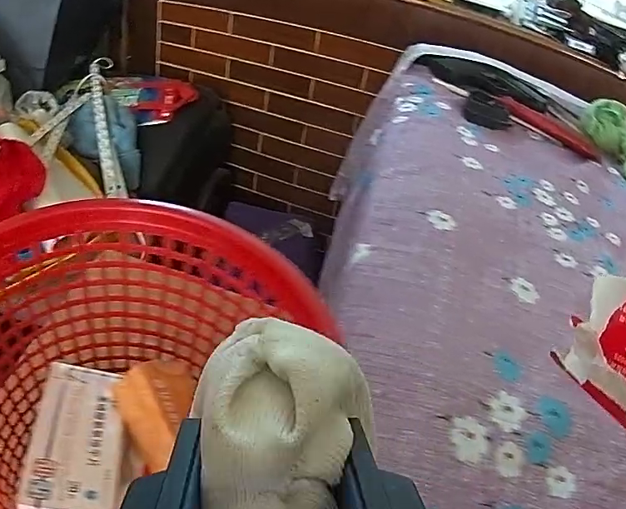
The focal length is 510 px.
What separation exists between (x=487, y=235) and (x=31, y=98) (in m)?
0.85

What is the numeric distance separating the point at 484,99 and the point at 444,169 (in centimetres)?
22.9

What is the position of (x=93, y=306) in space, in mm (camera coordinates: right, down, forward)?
(-130, 29, 283)

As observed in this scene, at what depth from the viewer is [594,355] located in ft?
0.49

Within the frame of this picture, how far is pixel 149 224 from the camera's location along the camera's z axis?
268 mm

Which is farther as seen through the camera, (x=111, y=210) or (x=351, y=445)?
(x=111, y=210)

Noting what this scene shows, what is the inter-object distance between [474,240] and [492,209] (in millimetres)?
65

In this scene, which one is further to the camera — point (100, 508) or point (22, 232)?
point (22, 232)

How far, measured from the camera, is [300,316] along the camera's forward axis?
9.56 inches

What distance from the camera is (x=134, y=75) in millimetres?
1074

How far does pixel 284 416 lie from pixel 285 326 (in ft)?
0.08

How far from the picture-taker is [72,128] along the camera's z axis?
2.852 ft

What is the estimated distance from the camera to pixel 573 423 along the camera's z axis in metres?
0.26

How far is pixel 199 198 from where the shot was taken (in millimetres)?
1048

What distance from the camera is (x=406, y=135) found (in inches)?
19.90

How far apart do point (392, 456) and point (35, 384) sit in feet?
0.68

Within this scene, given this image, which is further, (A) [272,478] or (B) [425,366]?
(B) [425,366]

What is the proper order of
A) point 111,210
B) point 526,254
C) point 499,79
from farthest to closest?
point 499,79 → point 526,254 → point 111,210

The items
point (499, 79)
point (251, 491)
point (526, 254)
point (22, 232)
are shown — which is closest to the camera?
point (251, 491)

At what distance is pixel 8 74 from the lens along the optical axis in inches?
34.75

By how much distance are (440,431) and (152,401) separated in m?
0.16

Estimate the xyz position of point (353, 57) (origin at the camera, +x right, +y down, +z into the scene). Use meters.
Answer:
(0.085, -0.393, 0.966)

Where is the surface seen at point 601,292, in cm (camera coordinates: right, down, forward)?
(10.6, 1.2, 16.6)
